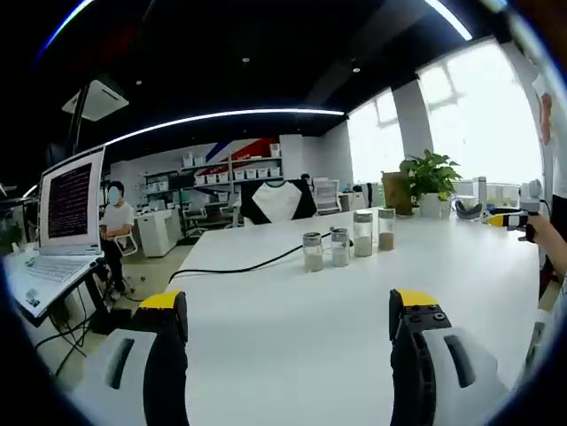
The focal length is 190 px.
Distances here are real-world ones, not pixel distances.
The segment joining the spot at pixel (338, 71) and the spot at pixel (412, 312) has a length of 140 inches.
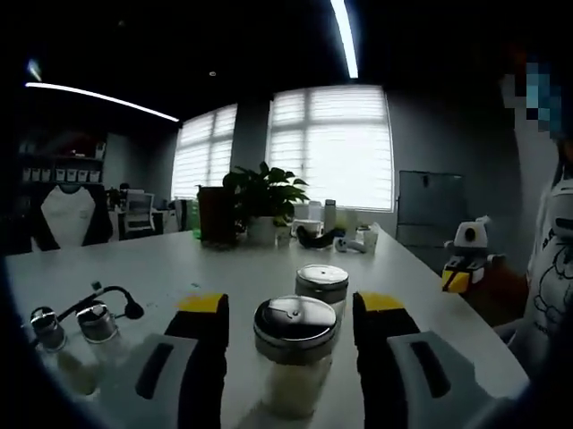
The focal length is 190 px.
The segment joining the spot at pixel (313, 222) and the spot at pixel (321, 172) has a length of 58 inches.
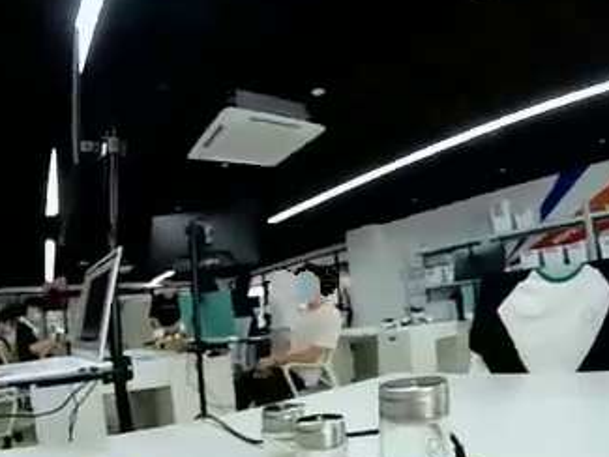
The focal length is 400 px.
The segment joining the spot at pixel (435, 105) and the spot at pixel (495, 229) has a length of 86 inches.
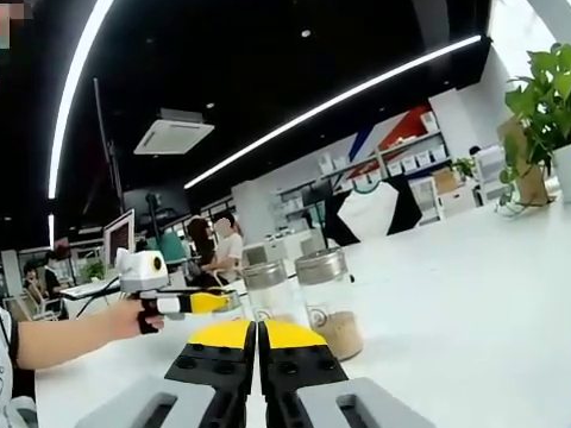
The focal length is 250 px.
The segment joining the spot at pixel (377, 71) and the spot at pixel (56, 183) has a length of 234 inches.
